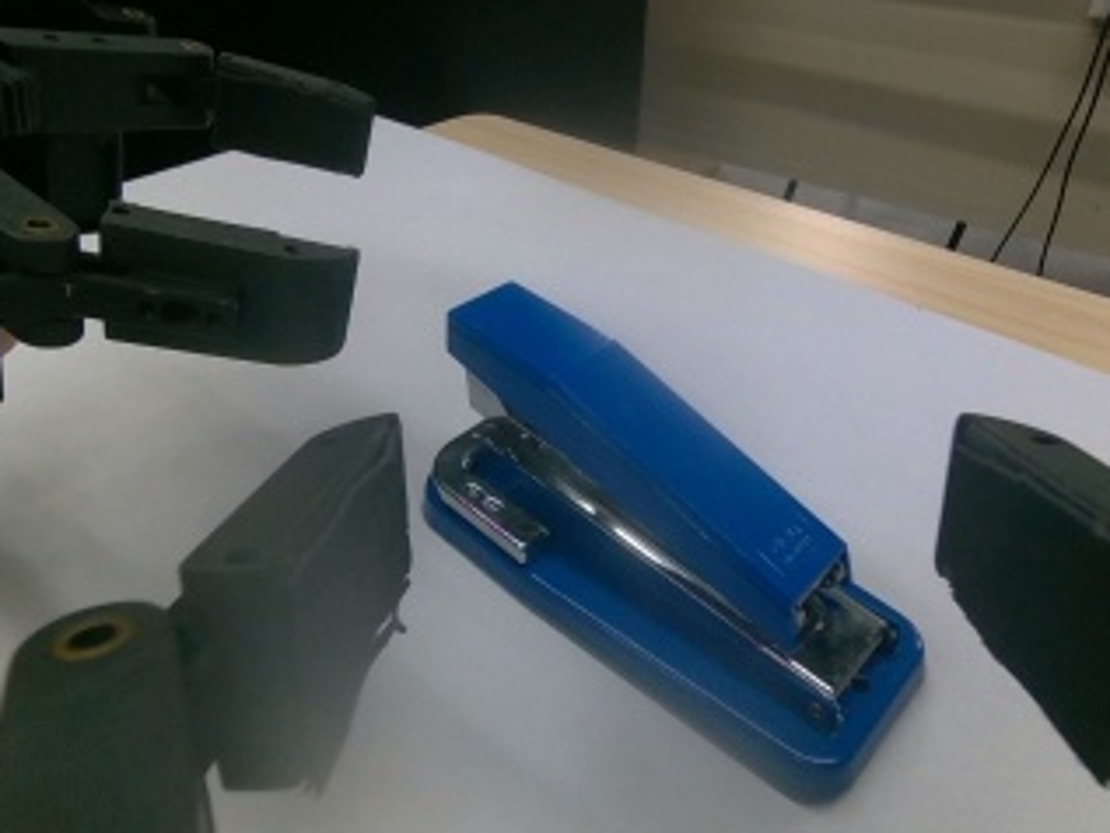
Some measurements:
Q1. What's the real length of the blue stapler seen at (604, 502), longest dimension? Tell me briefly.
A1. The estimate for the length of the blue stapler seen at (604, 502) is 12.3cm.

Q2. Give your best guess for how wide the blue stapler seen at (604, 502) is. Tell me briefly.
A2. Measured across, the blue stapler seen at (604, 502) comes to 6.0cm.

